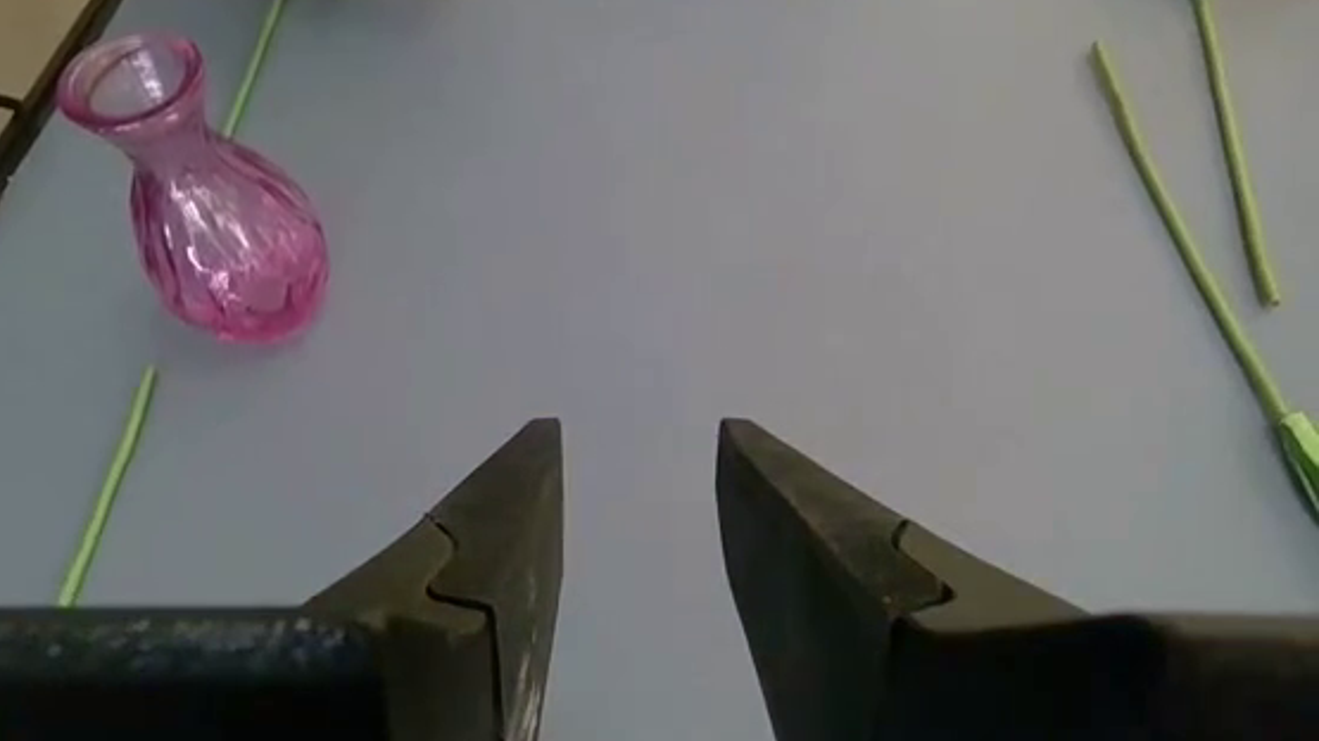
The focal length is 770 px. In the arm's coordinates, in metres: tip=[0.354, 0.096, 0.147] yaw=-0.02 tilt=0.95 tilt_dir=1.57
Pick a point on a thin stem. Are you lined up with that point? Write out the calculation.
Thin stem: at (1241, 347)
Where the gripper would land, going straight down: (619, 661)
Gap right in the image ≈ 0.234 m
Gap up in the image ≈ 0.106 m
Image right, in the arm's axes = (cos(yaw), sin(yaw)) = (cos(-0.02), sin(-0.02)) = (1.000, -0.020)
Image up, in the arm's axes = (-sin(yaw), cos(yaw)) = (0.020, 1.000)
Move = gap right * image right + gap up * image up = 0.234 * (1.000, -0.020) + 0.106 * (0.020, 1.000) = (0.236, 0.101) m
Target = tip + move = (0.354, 0.096) + (0.236, 0.101) = (0.590, 0.197) m
Distance to move = sqrt(0.236^2 + 0.101^2) = 0.257 m
Lined up (within 0.02 m)? 0.257 >= 0.02, so no
